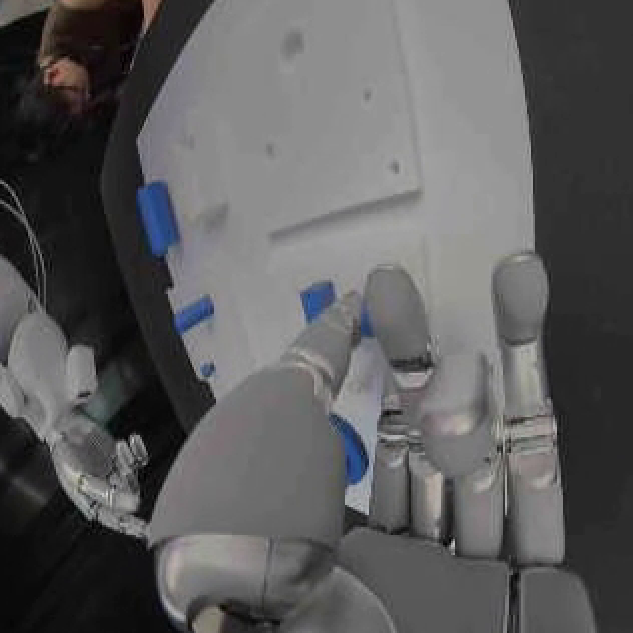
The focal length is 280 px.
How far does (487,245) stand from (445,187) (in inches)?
1.13

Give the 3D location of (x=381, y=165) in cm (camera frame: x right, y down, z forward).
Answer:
(2.8, -5.8, 12.0)

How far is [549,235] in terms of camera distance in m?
0.088

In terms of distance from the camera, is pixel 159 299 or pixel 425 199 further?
pixel 159 299

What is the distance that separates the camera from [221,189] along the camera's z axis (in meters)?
0.202

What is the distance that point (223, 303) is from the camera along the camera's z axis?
24.2 centimetres

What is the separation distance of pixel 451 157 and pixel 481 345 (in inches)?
2.95

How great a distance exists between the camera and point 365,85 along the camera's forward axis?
112 mm

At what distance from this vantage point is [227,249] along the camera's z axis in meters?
0.230

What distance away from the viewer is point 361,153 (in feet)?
0.407

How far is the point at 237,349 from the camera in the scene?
0.846 feet

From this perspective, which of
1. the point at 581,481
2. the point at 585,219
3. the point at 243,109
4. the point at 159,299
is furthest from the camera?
the point at 159,299

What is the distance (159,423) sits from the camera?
3.396 feet

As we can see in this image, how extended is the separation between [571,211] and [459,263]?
57 mm

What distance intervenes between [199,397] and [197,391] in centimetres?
1.2

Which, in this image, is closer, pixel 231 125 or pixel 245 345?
pixel 231 125

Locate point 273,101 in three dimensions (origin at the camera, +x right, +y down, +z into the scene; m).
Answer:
(-0.029, -0.104, 0.147)

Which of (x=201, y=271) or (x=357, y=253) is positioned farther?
(x=201, y=271)

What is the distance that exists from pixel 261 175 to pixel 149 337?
1.685 feet

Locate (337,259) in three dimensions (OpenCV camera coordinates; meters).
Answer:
(0.011, -0.026, 0.154)

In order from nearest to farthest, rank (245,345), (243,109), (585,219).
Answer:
(585,219), (243,109), (245,345)

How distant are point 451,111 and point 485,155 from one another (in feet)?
0.071

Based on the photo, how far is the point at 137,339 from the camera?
0.946 metres
